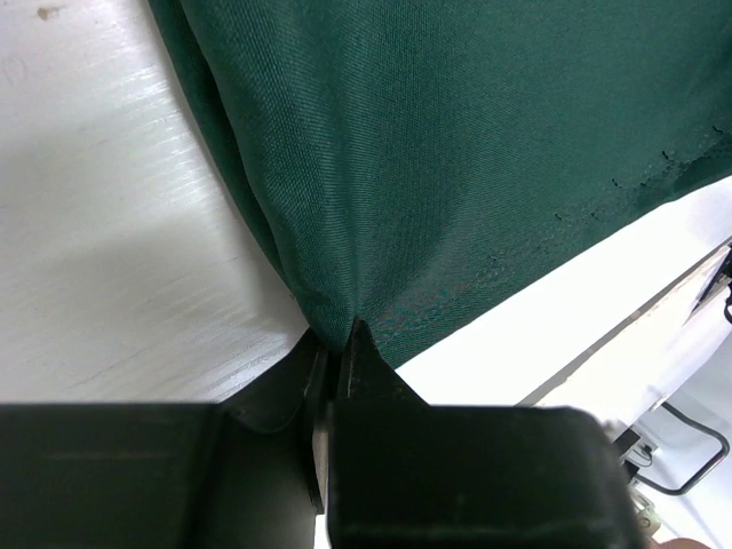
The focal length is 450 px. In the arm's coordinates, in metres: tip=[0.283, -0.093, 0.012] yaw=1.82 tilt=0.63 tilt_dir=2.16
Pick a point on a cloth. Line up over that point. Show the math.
Cloth: pixel (458, 150)
Where the gripper would land: (334, 321)
Gap right in the picture ≈ 0.045 m
Gap up in the picture ≈ 0.051 m
Picture right, in the arm's axes = (cos(yaw), sin(yaw)) = (cos(1.82), sin(1.82)) = (-0.247, 0.969)
Picture up, in the arm's axes = (-sin(yaw), cos(yaw)) = (-0.969, -0.247)
Move = gap right × picture right + gap up × picture up = 0.045 × (-0.247, 0.969) + 0.051 × (-0.969, -0.247) = (-0.061, 0.031) m
Goal = tip + move = (0.283, -0.093) + (-0.061, 0.031) = (0.222, -0.062) m
Length of the move = √((-0.061)² + 0.031²) = 0.068 m
Lined up already (within 0.02 m)? 0.068 ≥ 0.02, so no
